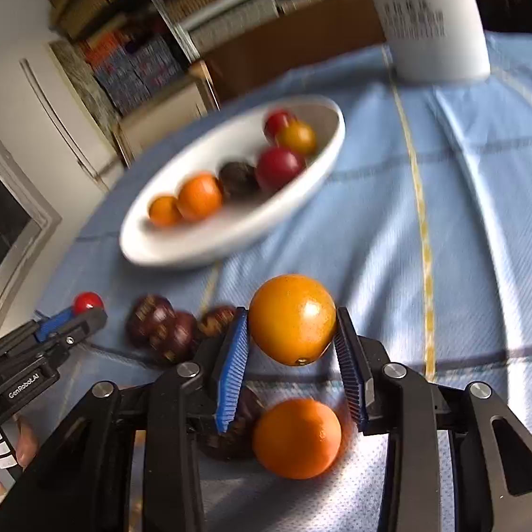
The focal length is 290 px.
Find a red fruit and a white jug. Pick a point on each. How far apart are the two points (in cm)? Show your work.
Red fruit: at (279, 166), depth: about 21.4 cm
White jug: at (410, 3), depth: about 22.7 cm
Difference across the image: about 25.6 cm
Depth difference = 22.7 - 21.4 = 1.3 cm
Total distance = sqrt(difference across the image^2 + depth difference^2) = sqrt(25.6^2 + 1.3^2) = 25.6 cm
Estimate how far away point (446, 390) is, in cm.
6.8
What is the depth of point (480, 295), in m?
0.127
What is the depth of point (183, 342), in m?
0.164
